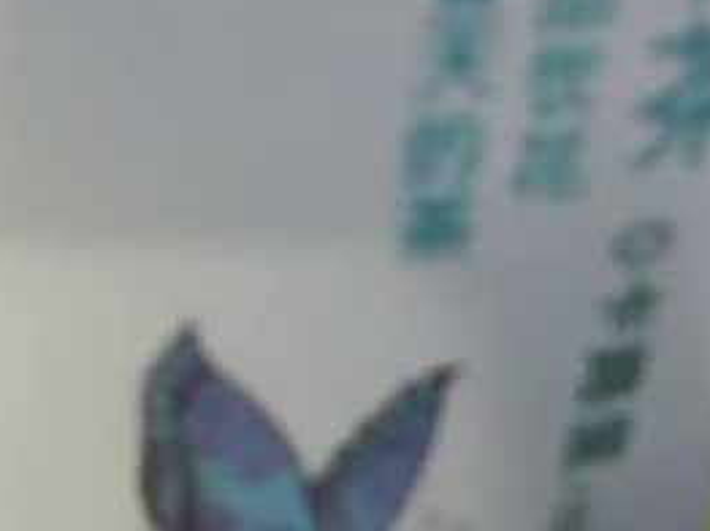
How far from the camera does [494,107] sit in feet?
0.203

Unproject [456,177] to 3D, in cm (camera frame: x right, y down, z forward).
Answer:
(0.5, -0.4, 6.3)

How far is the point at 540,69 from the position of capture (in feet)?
0.201

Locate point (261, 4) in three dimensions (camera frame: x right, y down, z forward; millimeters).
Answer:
(-4, -11, 57)

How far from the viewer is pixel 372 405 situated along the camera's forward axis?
7.0 cm

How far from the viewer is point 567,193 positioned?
0.215ft

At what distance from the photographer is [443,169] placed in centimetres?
6.3

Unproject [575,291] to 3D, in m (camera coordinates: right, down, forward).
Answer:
(0.011, 0.001, 0.069)

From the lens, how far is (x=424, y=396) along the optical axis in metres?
0.070

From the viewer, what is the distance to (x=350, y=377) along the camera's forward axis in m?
0.068

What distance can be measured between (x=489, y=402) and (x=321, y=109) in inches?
0.79

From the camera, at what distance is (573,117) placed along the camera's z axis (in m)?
0.063

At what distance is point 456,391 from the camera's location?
70mm
